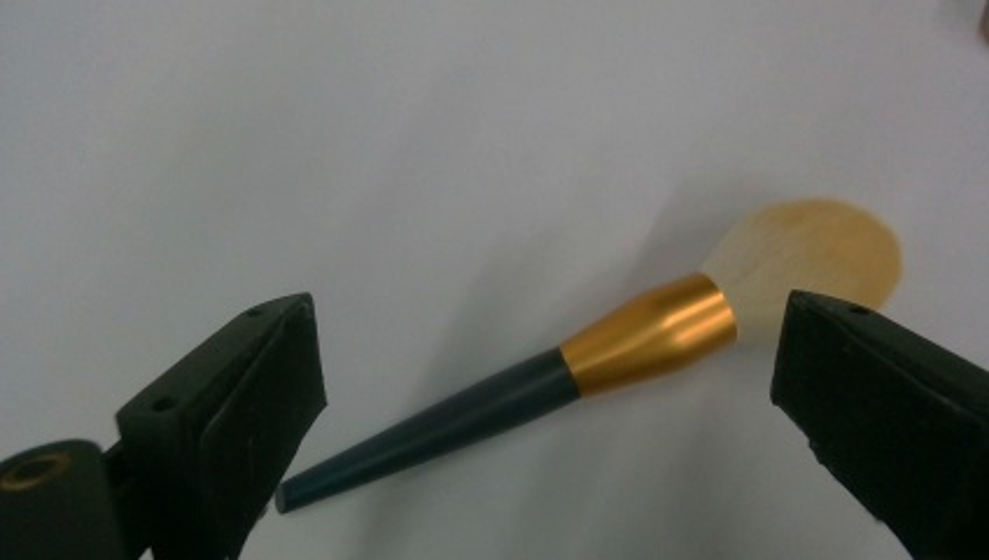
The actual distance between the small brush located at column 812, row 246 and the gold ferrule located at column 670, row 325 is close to 0.04 m.
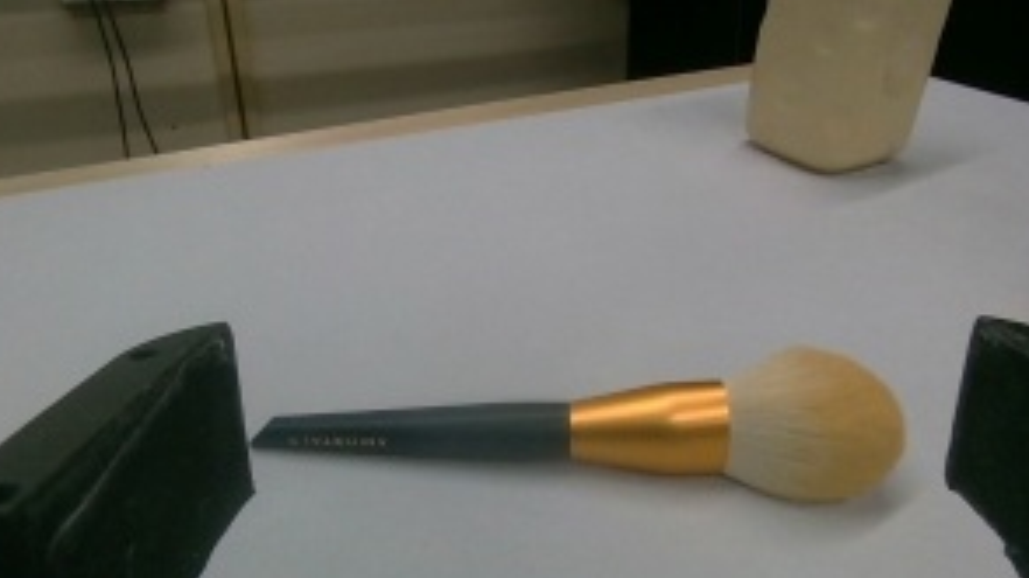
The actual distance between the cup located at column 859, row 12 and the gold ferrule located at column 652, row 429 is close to 0.30 m.
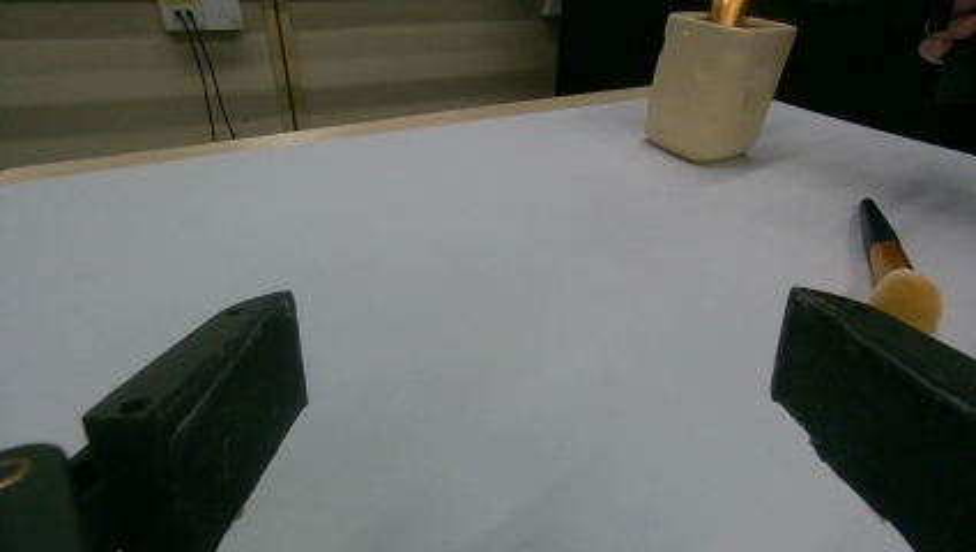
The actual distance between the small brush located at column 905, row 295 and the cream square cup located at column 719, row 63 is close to 0.22 m.
